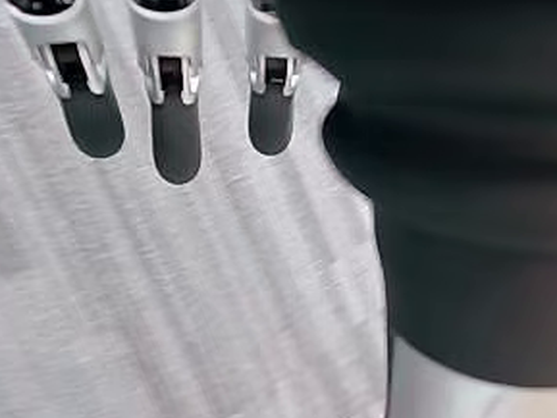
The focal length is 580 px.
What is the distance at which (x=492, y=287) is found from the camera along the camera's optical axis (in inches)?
2.59

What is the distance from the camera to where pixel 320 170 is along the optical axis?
0.776 m

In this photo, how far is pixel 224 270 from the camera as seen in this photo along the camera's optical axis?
0.683 meters

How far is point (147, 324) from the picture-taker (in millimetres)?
625

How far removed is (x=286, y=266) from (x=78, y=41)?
59.9 cm

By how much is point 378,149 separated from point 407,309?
20 millimetres

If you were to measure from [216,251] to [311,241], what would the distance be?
0.134m

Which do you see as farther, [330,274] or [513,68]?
[330,274]

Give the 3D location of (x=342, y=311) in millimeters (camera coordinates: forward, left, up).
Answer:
(756, -84, -134)

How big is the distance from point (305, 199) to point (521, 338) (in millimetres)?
689

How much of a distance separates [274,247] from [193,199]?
0.389 ft

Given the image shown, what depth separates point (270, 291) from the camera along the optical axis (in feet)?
2.324

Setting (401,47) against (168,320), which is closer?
(401,47)

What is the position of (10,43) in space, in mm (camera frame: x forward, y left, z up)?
(605, 267, 163)

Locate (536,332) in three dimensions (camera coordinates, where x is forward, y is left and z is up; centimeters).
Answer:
(6.6, -3.0, -1.4)

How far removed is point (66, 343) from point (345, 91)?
57.9 centimetres

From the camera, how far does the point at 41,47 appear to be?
140 mm

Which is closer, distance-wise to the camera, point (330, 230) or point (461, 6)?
point (461, 6)

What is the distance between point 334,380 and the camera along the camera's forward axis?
73.3 centimetres

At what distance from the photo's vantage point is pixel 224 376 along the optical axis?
0.659 m

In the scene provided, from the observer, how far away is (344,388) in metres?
0.739
